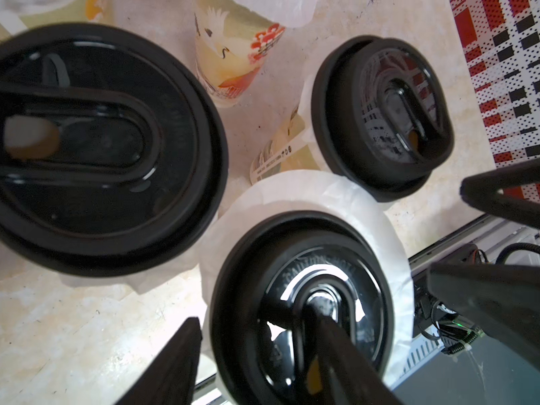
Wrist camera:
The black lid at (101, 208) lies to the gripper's left.
